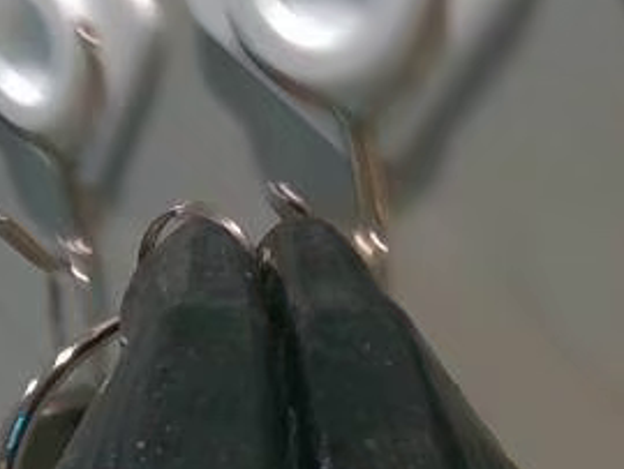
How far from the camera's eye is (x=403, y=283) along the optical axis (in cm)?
13.7

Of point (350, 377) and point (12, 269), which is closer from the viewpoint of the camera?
point (350, 377)

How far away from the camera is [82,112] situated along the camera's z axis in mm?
153

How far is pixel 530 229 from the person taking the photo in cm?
12.5

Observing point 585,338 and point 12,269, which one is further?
point 12,269

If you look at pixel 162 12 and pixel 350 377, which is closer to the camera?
pixel 350 377

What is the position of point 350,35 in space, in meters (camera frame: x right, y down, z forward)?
(0.005, -0.026, 0.122)

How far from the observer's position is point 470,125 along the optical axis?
0.125 metres

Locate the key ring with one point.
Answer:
[24, 437]

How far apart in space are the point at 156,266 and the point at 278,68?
0.046 m

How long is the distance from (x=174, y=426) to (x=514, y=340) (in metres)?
0.076

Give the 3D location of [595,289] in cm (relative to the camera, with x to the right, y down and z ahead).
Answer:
(3.5, 0.7, 12.3)

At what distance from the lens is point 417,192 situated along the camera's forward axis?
13.2 centimetres

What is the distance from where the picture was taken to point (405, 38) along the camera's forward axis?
0.118m

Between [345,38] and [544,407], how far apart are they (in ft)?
0.183

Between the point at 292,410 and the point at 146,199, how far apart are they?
0.095 meters

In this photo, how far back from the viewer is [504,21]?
119 mm

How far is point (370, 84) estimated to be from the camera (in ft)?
0.404
